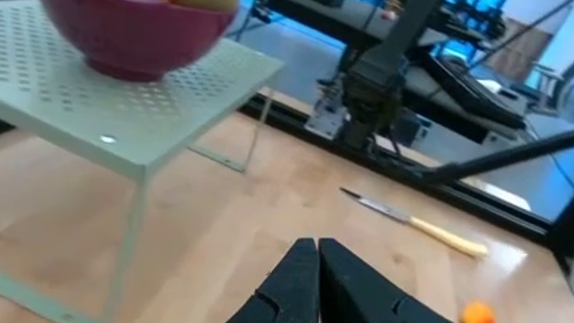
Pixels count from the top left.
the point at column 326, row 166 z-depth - 68 centimeters
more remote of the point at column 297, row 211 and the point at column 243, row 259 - the point at column 297, row 211
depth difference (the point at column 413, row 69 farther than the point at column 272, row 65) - 66 centimeters
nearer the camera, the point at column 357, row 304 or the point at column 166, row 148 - the point at column 357, row 304
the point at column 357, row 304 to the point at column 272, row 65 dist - 45 centimeters
